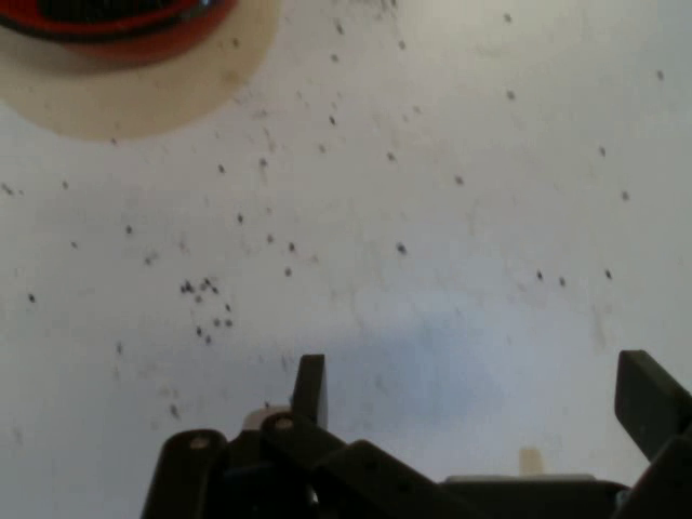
camera-to-point (596, 261) distance	29.2 centimetres
point (53, 239) depth	31.0 centimetres
measured depth of point (647, 141)	31.1 centimetres
